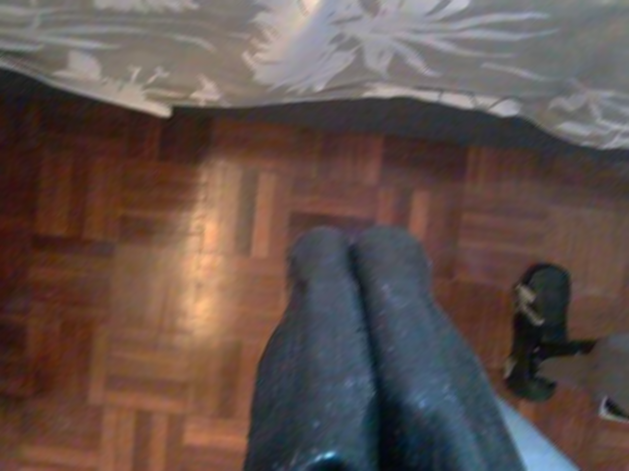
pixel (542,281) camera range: 0.62 metres
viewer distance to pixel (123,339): 0.67 metres
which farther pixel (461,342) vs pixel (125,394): pixel (125,394)
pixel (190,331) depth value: 0.67 metres
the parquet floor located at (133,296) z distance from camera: 0.66 metres
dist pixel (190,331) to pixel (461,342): 0.65 metres
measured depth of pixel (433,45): 0.24 metres
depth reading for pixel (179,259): 0.65 metres
